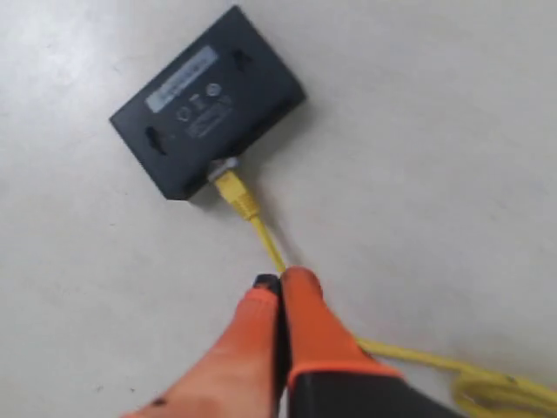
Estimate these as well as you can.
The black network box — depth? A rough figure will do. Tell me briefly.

Roughly 0.20 metres from the viewpoint.

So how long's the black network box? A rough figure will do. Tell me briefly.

Looks like 0.08 metres.

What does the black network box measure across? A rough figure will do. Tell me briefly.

Looks like 0.05 metres.

